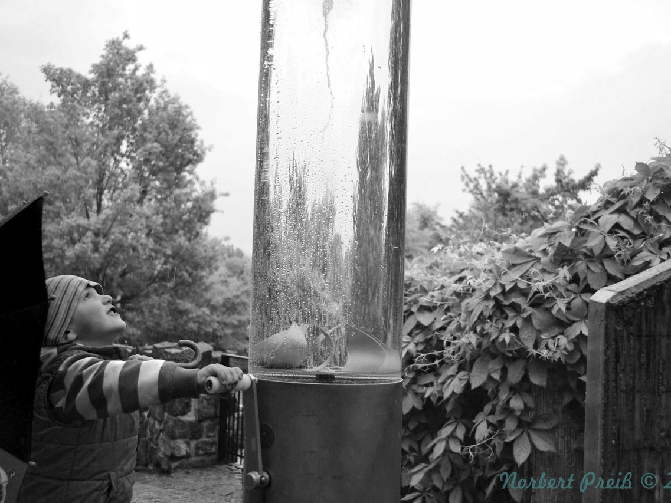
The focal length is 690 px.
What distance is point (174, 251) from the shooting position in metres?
25.8

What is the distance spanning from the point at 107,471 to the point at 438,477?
171 cm

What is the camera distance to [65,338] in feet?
7.57

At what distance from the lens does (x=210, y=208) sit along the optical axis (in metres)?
26.7

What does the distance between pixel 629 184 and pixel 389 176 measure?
1.58m

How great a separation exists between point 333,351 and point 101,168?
24.7 meters

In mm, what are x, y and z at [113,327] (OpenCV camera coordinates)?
(-764, 261, 2383)

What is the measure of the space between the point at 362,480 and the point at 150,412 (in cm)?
591

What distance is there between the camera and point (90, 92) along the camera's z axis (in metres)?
26.3

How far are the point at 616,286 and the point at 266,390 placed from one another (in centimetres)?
131

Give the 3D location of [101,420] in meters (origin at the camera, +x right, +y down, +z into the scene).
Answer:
(-0.74, 0.53, 2.19)

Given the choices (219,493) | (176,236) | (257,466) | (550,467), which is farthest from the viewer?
(176,236)

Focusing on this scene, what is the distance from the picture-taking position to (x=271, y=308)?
200 cm

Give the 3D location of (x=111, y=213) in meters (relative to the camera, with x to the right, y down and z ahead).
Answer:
(-7.52, -1.29, 23.27)

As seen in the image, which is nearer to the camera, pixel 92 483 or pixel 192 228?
pixel 92 483

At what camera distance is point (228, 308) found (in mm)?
29832

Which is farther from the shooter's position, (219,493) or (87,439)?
(219,493)

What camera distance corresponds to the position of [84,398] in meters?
2.00

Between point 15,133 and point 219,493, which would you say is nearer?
point 219,493

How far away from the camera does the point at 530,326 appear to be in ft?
10.1

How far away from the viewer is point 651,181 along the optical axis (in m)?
3.07

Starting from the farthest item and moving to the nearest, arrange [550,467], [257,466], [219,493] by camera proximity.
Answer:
[219,493] → [550,467] → [257,466]

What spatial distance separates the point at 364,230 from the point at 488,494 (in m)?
1.80
